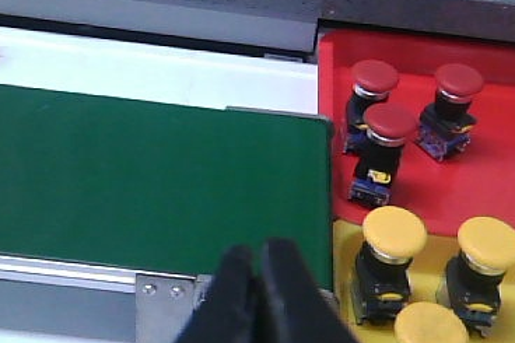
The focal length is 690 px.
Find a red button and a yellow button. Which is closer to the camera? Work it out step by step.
Red button: at (377, 76), depth ~ 53.3 cm
Yellow button: at (395, 233), depth ~ 40.9 cm
Depths: 40.9 < 53.3
Answer: yellow button
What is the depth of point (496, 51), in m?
0.645
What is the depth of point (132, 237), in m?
0.400
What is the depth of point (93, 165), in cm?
44.2
